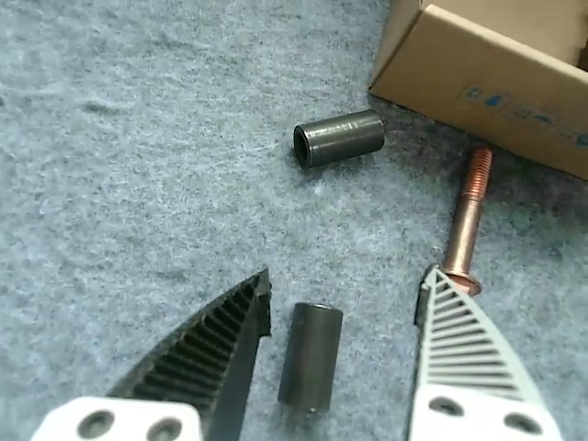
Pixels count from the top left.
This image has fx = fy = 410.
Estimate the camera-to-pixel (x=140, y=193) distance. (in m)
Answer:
0.158 m
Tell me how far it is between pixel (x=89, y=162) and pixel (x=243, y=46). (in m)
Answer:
0.082 m
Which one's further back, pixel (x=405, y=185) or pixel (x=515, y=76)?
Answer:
pixel (x=405, y=185)
